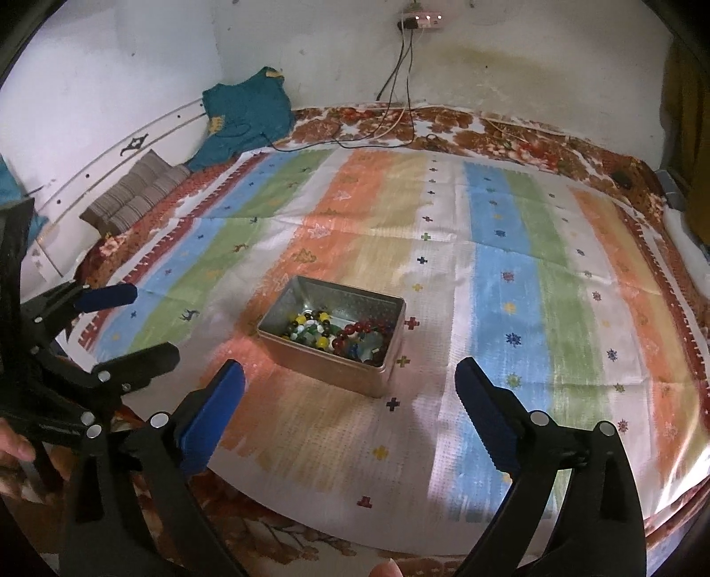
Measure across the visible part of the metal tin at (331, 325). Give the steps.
Actual size ~ 11.1 cm
Endpoints: (316, 378), (344, 285)
Apparent size = sqrt((344 - 316)**2 + (378 - 285)**2) = 97 px
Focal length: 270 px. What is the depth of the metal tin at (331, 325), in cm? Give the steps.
Depth = focal length * actual size / apparent size = 270 * 11.1 / 97 = 30.9 cm
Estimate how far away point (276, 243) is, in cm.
47.7
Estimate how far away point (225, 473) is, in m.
0.19
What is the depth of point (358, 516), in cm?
17.9
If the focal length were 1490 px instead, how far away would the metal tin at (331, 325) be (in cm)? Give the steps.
Depth = focal length * actual size / apparent size = 1490 * 11.1 / 97 = 170.5 cm
